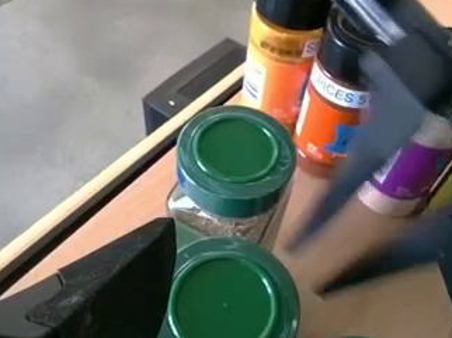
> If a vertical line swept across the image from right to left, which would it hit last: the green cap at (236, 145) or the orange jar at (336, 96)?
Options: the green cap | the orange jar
the green cap
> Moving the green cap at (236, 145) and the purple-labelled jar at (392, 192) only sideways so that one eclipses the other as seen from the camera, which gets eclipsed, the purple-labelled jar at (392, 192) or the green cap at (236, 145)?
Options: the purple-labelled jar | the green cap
the purple-labelled jar
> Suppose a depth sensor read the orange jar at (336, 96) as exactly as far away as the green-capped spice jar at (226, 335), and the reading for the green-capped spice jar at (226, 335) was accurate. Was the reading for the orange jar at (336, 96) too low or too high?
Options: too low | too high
too low
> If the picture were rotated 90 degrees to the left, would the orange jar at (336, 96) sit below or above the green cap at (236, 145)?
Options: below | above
above
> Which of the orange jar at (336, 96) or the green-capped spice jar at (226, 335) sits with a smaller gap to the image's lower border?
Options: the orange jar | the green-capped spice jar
the green-capped spice jar
